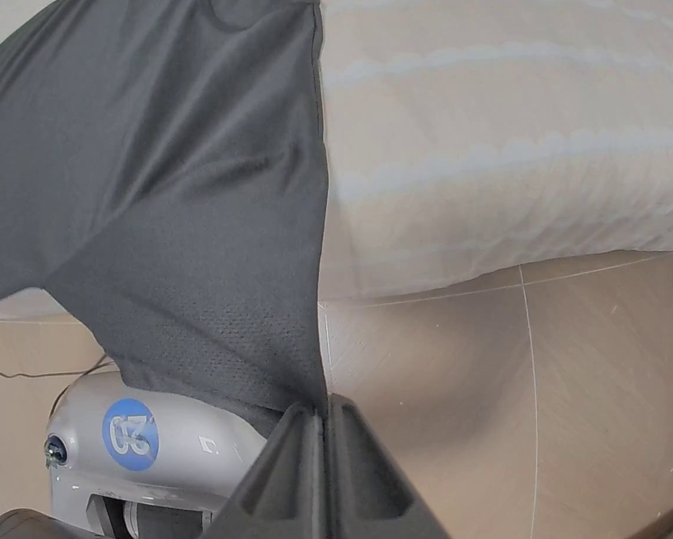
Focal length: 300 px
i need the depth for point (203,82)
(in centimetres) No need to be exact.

about 18 centimetres

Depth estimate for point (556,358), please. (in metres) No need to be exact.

about 0.53 metres

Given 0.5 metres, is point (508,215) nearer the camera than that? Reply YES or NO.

YES

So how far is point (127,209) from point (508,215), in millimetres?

about 248 millimetres

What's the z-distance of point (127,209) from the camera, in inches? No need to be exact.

about 6 inches

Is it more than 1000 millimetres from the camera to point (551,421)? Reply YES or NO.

NO

